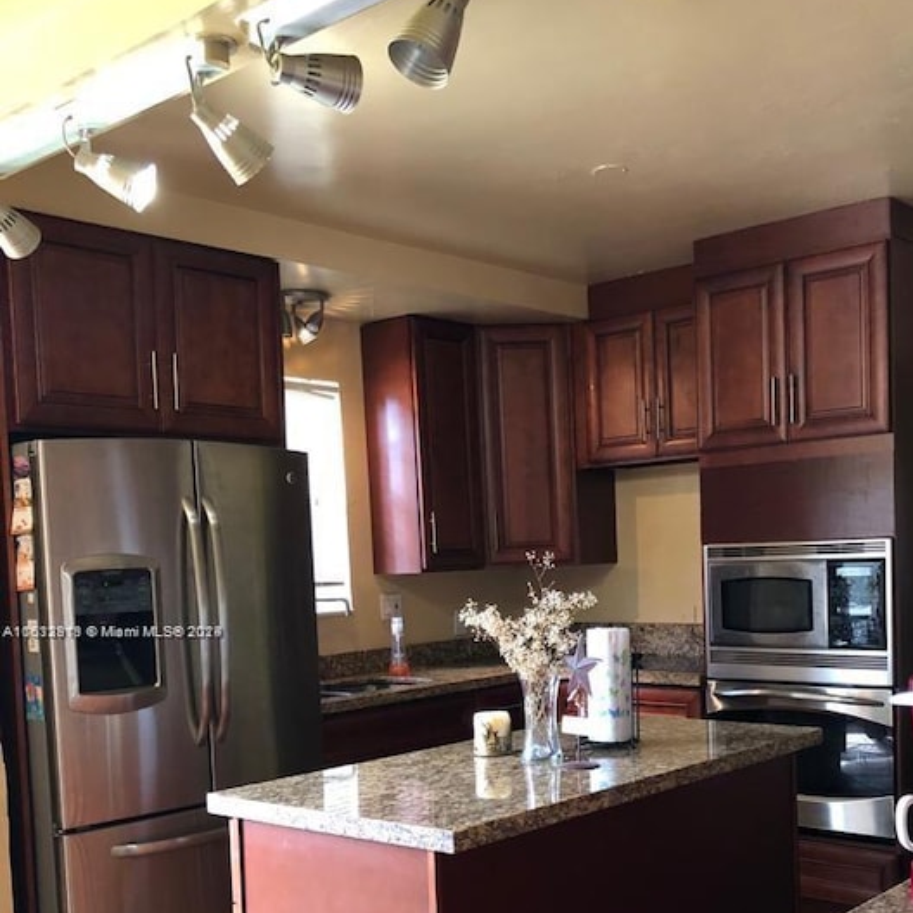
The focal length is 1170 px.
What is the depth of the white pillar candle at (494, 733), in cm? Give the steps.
Edge pixels: (492, 710), (492, 757)
Actual size ≈ 10.8 cm
Apparent size = 757 − 710 = 47 px
Distance from the camera = focal length × actual size / apparent size = 1170 × 10.8 / 47 = 268.9 cm
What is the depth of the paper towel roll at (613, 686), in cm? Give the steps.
Edge pixels: (610, 626), (609, 747)
Actual size ≈ 28.0 cm
Apparent size = √((610 − 609)² + (747 − 626)²) = 121 px
Distance from the camera = focal length × actual size / apparent size = 1170 × 28.0 / 121 = 270.7 cm
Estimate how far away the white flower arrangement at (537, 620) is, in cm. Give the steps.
Edge pixels: (553, 553), (471, 635)
Actual size ≈ 26.0 cm
Apparent size = √((553 − 471)² + (635 − 553)²) = 116 px
Distance from the camera = focal length × actual size / apparent size = 1170 × 26.0 / 116 = 262.2 cm
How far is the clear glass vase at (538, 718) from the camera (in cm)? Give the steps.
Edge pixels: (540, 675), (541, 762)
Actual size ≈ 19.3 cm
Apparent size = √((541 − 540)² + (762 − 675)²) = 87 px
Distance from the camera = focal length × actual size / apparent size = 1170 × 19.3 / 87 = 259.6 cm
